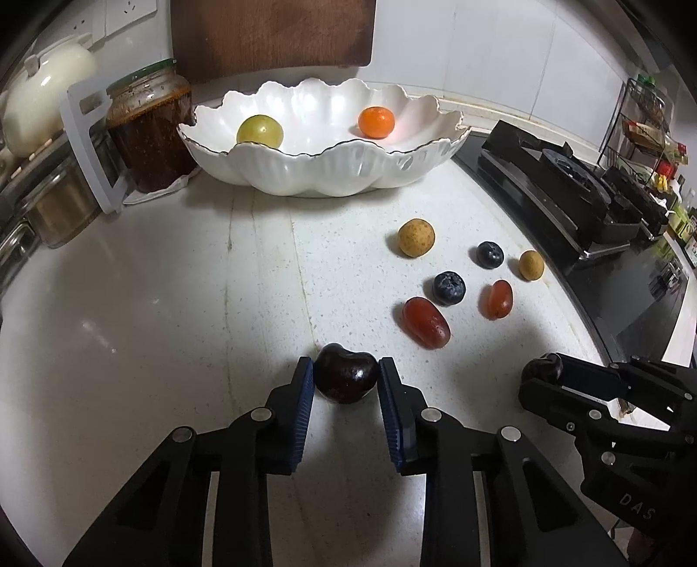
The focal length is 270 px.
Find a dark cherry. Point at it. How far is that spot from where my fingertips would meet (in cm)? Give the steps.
Where the fingertips would meet: at (344, 366), depth ~ 13.1 cm
Dark cherry: at (345, 377), depth ~ 11.1 cm
Ahead = object depth - fingertip depth = 11.1 - 13.1 = -2.0 cm
Right of the fingertips ~ 0.0 cm
Down from the fingertips ~ -0.1 cm
Straight-line distance = sqrt(ahead**2 + right**2 + down**2) = sqrt((-2.0)**2 + 0.0**2 + (-0.1)**2) = 2.0 cm
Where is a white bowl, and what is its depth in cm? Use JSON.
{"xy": [330, 174], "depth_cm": 15.8}
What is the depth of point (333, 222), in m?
0.20
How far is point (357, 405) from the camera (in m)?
0.12
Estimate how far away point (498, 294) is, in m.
0.15
